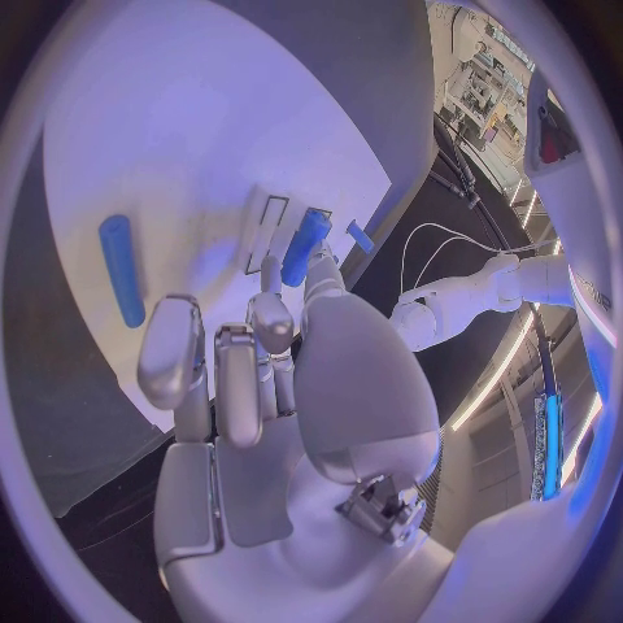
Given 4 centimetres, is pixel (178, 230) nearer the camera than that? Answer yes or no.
no
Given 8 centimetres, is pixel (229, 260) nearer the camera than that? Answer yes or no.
no
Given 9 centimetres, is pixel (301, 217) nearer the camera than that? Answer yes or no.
no
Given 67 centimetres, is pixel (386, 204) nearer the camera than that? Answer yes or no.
yes
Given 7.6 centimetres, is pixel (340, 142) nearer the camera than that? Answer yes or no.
no
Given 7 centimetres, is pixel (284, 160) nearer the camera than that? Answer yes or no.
no
